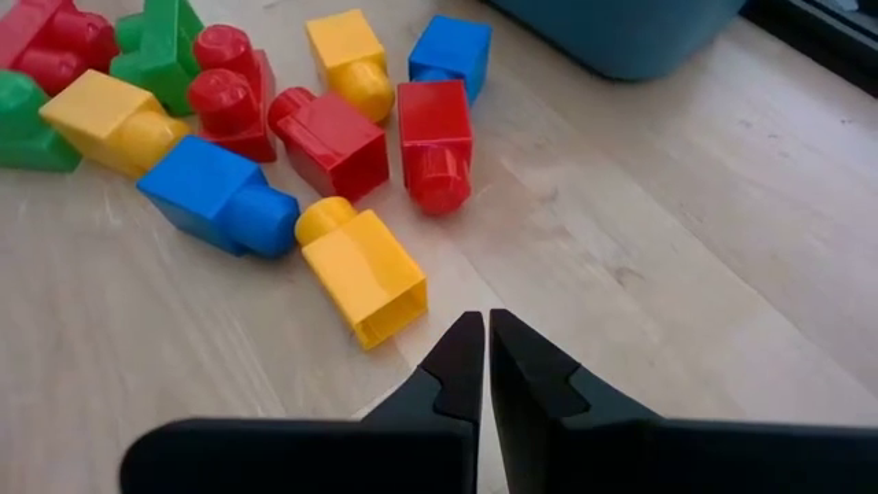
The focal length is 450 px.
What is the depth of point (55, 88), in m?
0.218
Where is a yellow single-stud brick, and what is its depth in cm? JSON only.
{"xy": [349, 50], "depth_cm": 21.8}
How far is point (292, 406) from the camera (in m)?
0.165
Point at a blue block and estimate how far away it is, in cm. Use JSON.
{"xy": [206, 185], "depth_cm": 17.7}
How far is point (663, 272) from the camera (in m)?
0.195
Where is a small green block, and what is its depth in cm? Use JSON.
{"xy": [34, 148], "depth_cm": 20.3}
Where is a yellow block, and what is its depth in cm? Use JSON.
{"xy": [107, 115], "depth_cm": 19.5}
